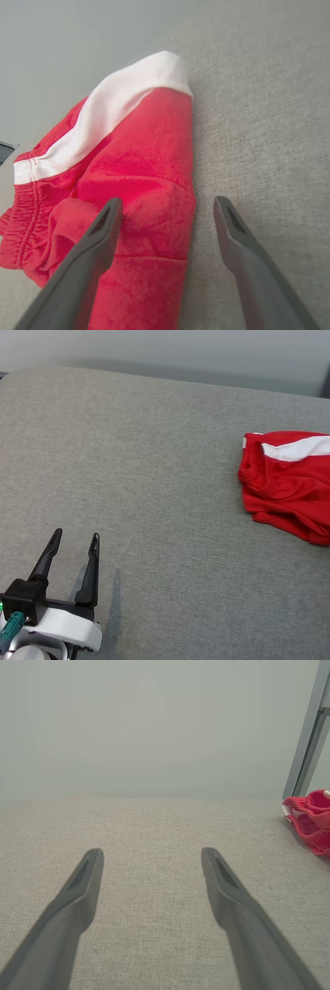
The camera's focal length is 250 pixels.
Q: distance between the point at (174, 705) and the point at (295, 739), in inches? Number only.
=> 12.7
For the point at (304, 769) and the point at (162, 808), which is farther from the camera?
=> point at (304, 769)
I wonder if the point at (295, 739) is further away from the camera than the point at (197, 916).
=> Yes
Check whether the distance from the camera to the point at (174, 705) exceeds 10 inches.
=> Yes
